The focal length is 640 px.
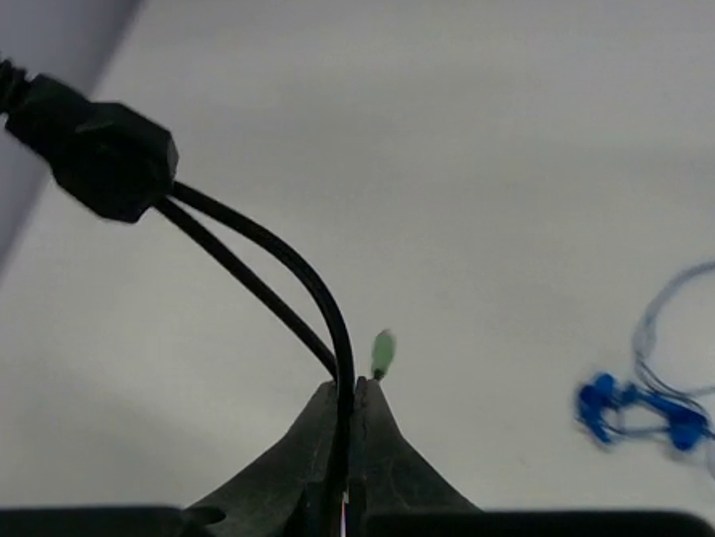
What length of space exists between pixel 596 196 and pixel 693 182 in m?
0.048

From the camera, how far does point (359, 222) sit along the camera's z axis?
424 millimetres

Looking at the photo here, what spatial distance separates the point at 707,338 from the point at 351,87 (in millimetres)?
306

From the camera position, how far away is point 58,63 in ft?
2.328

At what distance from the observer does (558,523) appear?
0.033m

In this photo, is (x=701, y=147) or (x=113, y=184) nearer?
(x=113, y=184)

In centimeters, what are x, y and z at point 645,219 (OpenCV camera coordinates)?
(14.9, -2.5, 32.7)

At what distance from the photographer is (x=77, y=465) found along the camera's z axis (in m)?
0.460

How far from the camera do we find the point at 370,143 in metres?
0.449

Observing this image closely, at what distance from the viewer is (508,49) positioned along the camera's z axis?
0.422 metres

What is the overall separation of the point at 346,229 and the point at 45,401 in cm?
29.1

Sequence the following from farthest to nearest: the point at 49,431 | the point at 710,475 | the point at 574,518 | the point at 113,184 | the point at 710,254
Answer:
the point at 49,431 > the point at 710,254 > the point at 710,475 > the point at 113,184 > the point at 574,518

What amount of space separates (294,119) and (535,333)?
0.873 ft

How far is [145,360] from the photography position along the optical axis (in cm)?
47.1

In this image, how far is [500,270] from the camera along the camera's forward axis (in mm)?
356

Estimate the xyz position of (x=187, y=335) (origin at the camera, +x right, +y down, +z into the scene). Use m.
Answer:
(-0.123, 0.049, 0.461)

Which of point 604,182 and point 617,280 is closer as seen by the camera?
point 617,280
